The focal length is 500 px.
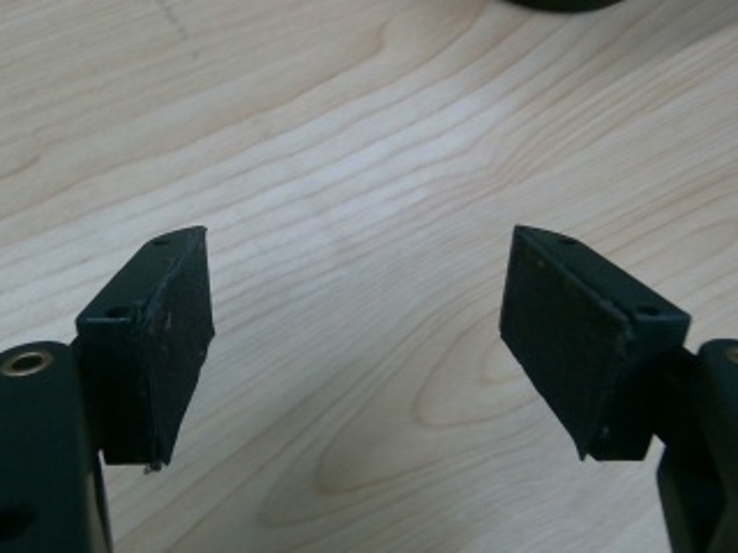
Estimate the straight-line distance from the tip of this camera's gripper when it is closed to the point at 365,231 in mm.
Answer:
44

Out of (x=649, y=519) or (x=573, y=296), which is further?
(x=649, y=519)

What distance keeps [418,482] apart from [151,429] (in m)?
0.073

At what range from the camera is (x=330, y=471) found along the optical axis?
0.122 m

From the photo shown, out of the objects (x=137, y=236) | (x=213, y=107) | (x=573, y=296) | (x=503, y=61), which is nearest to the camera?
(x=573, y=296)

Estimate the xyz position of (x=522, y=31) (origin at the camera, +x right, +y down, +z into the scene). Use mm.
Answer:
(60, -97, 201)

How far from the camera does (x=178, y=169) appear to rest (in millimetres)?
154

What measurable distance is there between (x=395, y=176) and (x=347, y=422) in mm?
79

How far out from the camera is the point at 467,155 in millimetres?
170

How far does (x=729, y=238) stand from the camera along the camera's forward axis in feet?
0.550

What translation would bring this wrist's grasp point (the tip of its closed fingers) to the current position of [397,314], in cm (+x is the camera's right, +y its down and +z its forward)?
(0.8, 0.4, 2.9)

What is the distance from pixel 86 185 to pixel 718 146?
21.4 centimetres

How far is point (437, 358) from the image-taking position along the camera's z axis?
0.138 m

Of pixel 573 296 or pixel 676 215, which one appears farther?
pixel 676 215

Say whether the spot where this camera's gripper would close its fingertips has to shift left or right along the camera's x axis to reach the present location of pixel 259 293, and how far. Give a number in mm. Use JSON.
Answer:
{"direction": "left", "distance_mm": 31}

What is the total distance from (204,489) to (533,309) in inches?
3.37

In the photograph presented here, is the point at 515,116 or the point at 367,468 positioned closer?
the point at 367,468

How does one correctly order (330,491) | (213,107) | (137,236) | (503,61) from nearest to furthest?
(330,491) → (137,236) → (213,107) → (503,61)

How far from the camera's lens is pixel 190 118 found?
16.4cm

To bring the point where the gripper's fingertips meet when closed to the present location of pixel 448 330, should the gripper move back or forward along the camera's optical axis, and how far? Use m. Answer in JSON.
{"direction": "forward", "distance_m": 0.029}

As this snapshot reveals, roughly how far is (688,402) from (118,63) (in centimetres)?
19.1

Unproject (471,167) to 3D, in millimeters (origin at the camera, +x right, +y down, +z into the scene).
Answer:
(33, -36, 168)

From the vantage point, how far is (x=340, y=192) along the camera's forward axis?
15.8 cm

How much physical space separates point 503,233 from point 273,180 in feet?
0.242

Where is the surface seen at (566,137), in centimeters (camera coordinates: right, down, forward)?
(6.8, -4.8, 17.9)

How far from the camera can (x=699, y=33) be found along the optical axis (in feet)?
0.696

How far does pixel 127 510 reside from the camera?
0.112 meters
